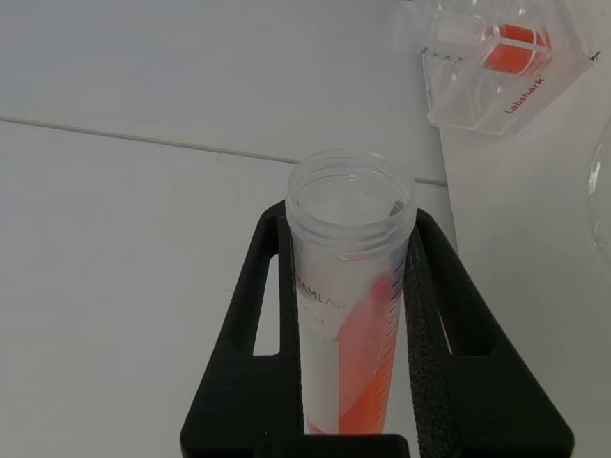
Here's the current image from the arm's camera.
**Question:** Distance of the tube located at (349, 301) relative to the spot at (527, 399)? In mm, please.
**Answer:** 56 millimetres

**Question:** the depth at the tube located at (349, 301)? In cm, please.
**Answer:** 11.9 centimetres

